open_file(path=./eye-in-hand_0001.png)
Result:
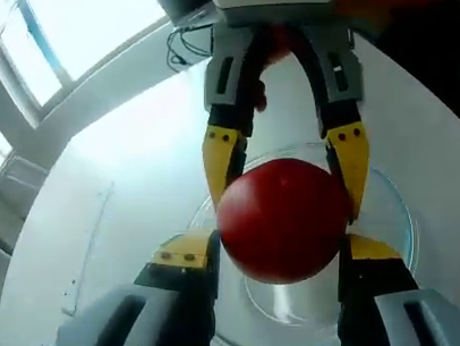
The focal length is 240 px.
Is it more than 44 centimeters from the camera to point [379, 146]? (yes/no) no
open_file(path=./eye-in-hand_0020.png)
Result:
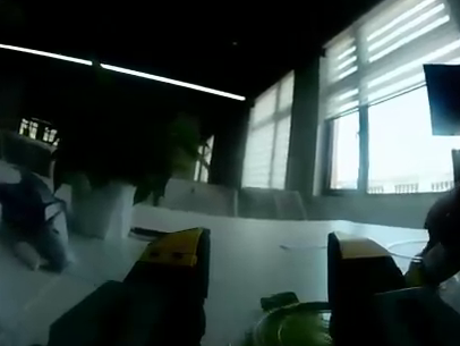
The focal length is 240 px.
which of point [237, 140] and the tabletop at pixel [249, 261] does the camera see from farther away point [237, 140]
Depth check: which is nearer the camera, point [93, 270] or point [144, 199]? point [93, 270]
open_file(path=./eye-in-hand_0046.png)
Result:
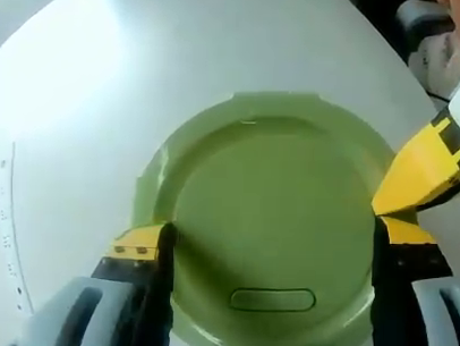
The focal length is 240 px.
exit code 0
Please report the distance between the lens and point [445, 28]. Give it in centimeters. approx. 26.2 centimeters
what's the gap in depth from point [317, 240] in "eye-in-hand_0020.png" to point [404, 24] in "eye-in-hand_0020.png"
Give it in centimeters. approx. 58.0 centimeters
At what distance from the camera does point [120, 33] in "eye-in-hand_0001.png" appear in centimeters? approx. 109.6 centimeters
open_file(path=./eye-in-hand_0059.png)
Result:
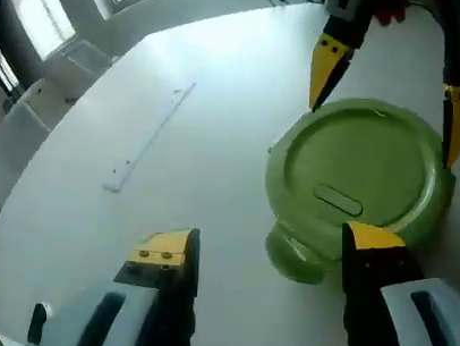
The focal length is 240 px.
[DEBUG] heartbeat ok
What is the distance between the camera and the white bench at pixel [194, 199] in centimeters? approx. 31.9 centimeters
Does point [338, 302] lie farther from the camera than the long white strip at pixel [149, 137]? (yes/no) no
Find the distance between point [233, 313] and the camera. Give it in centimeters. approx. 21.7 centimeters
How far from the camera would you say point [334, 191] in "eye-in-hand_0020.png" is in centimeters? approx. 221.3 centimeters
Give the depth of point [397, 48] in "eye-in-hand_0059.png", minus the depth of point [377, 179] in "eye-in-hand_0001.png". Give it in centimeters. 14.0 centimeters
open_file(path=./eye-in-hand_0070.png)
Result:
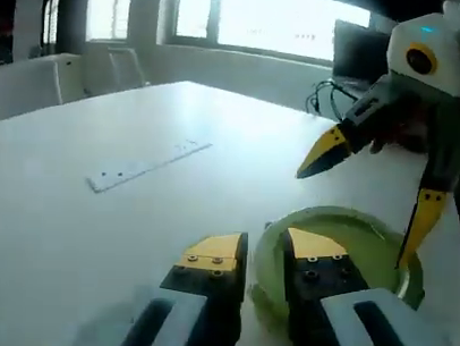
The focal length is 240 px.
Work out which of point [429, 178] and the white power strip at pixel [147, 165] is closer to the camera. point [429, 178]
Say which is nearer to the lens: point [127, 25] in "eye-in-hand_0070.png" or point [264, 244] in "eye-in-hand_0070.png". point [264, 244] in "eye-in-hand_0070.png"
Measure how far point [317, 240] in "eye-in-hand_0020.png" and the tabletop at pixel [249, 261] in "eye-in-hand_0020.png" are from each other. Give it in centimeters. approx. 35.1 centimeters
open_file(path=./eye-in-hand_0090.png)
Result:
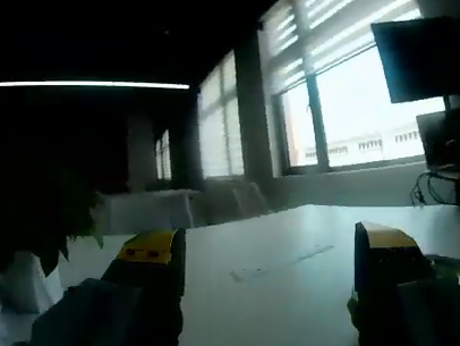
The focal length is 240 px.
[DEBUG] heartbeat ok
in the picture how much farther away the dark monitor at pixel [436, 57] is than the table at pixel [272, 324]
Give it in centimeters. approx. 29.7 centimeters
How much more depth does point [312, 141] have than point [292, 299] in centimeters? approx. 164.2 centimeters
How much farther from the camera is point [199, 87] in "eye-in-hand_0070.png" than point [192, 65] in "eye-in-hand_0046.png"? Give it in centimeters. 82.4 centimeters
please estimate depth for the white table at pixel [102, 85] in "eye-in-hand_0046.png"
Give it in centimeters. approx. 26.3 centimeters
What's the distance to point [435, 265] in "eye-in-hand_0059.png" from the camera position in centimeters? approx. 15.9 centimeters
